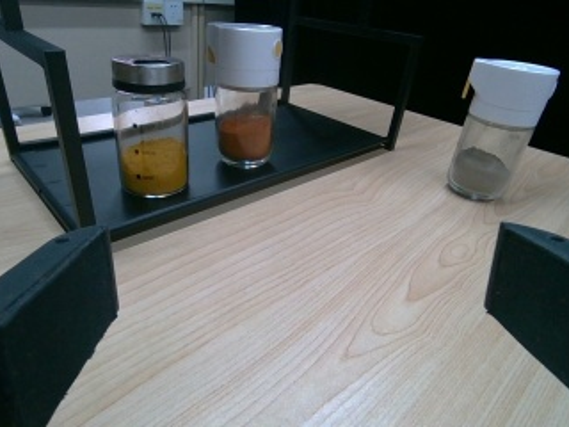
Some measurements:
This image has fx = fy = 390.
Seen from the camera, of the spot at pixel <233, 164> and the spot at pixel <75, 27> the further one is the spot at pixel <75, 27>.
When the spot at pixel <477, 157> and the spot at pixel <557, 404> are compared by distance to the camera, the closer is the spot at pixel <557, 404>.
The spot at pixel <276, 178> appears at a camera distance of 42.6 centimetres.
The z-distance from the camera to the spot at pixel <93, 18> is 144.6 centimetres.
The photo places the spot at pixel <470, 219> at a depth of 41.2 centimetres.
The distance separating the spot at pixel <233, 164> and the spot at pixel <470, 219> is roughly 26.4 centimetres.
